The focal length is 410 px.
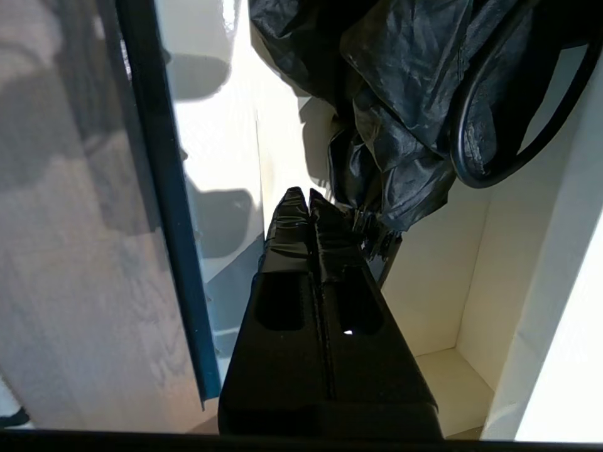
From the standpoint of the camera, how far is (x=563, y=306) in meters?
0.182

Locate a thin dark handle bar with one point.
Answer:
[159,188]

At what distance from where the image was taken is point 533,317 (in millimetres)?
201

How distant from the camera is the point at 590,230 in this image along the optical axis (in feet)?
0.535

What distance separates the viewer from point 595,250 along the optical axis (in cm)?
16.5

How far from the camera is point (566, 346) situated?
0.627ft

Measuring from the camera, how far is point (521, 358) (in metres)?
0.214

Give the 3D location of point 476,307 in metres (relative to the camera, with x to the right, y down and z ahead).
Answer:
(0.154, 0.072, 0.371)

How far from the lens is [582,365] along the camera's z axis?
0.199 metres

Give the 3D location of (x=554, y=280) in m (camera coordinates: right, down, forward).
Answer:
(0.110, 0.024, 0.186)

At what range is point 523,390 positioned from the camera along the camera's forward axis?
0.701 ft
